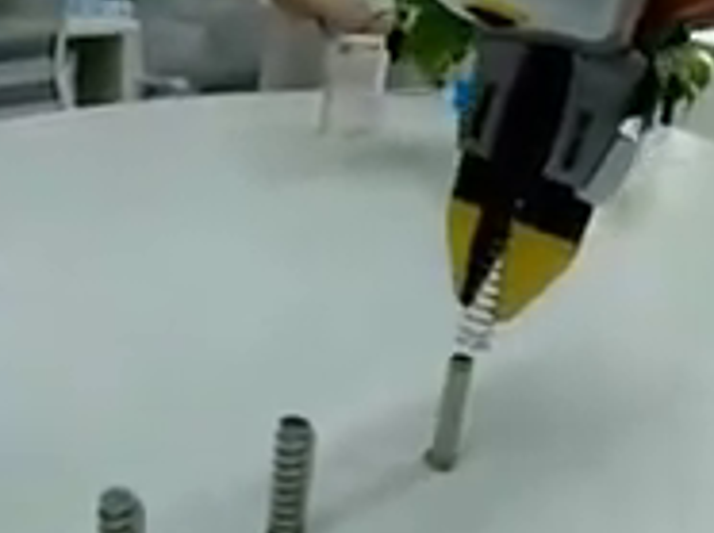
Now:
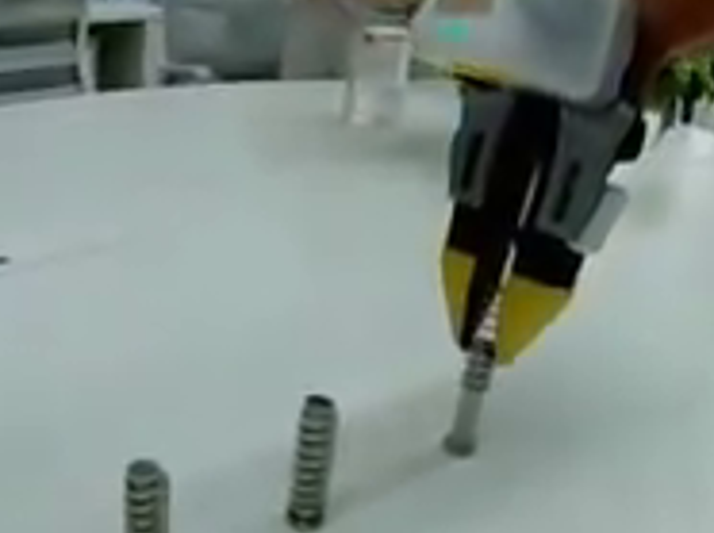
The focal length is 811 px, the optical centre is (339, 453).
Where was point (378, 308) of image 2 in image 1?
[357, 319]
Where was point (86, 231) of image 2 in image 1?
[63, 250]
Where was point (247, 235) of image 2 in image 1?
[225, 249]
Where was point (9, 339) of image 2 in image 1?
out of view
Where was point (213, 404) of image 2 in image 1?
[191, 422]
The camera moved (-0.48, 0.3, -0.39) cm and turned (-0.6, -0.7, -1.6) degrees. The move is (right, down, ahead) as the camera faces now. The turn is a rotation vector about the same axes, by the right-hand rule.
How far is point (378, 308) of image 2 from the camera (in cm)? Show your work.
Match in image 1: (357, 319)
Lens distortion: small
Corrected for the turn = (357, 319) rotated by (0.6, 0.7, 1.6) degrees = (371, 311)
Parallax in x = 371 − 378 = -7 px, too small to triangulate
Estimated depth ≈ 54.1 cm
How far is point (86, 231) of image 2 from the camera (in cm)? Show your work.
Match in image 1: (63, 250)
Lens distortion: too large to triangulate
Estimated depth ≈ 60.8 cm
